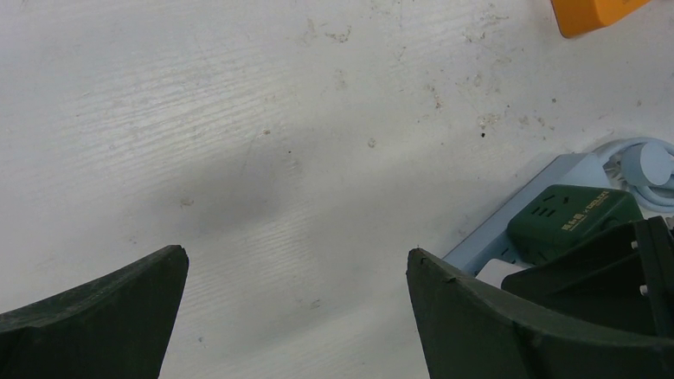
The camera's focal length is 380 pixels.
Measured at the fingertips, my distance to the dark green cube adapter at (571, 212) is 202mm.
